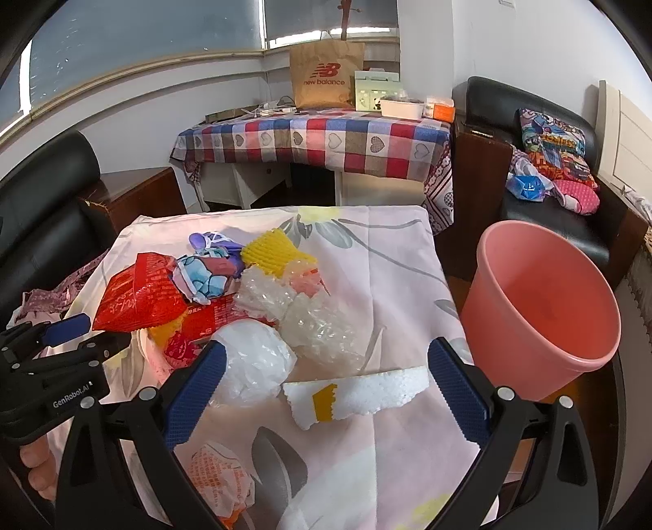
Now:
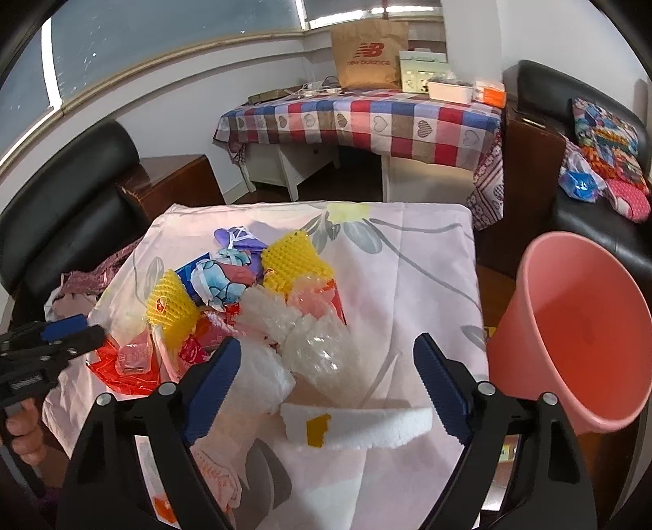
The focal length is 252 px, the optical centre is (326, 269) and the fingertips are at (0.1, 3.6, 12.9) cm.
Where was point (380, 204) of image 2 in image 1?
[346, 207]
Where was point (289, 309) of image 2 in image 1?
[285, 288]
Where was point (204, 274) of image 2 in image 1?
[185, 269]
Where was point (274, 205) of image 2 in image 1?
[246, 211]
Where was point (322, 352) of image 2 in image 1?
[322, 322]
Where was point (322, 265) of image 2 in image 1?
[304, 255]
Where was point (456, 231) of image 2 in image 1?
[417, 226]
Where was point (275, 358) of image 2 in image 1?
[275, 335]
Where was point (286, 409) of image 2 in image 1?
[289, 388]
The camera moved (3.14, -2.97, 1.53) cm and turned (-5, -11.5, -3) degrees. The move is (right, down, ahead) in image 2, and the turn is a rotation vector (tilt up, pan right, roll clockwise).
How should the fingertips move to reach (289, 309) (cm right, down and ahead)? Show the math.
Same point in image 1: (285, 288)
Lens distortion: small
With the camera's turn undone = (285, 288) rotated by (5, 11.5, 3) degrees = (336, 265)
Parallax in x = 336 - 289 = 47 px
Pixels from centre = 336 - 326 = 10 px
Depth = (focal length * move right - pixels from centre * move ahead) / parallax = (252 * 3.14 - 10 * 1.53) / 47 = (791.28 - 15.3) / 47 = 775.98 / 47 = 16.5 cm
Right of the camera = (x - centre x) * depth / focal length = (289 - 326) * 16.5 / 252 = -2.4 cm
Down from the camera = (y - centre y) * depth / focal length = (309 - 269) * 16.5 / 252 = 2.6 cm
From the fingertips = (right, down, depth) - fingertips = (-2.4, 2.6, 16.5) - (0.1, 3.6, 12.9) = (-2.5, -1.0, 3.6) cm
Is that point where the fingertips would close? no
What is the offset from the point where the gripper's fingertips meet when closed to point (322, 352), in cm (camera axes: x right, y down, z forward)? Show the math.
Same point in image 1: (322, 322)
Lens distortion: small
With the camera's turn undone = (322, 322) rotated by (5, 11.5, 3) degrees = (371, 301)
Parallax in y = 301 - 352 = -51 px
Pixels from centre = 301 - 269 = 32 px
Depth = (focal length * move down - pixels from centre * move ahead) / parallax = (252 * (-2.97) - 32 * 1.53) / (-51) = (-748.44 - 48.96) / (-51) = -797.4 / (-51) = 15.6 cm
Right of the camera ≈ -0.3 cm
Down from the camera ≈ 5.4 cm
From the fingertips = (right, down, depth) - fingertips = (-0.3, 5.4, 15.6) - (0.1, 3.6, 12.9) = (-0.4, 1.8, 2.7) cm
Is that point where the fingertips would close? no
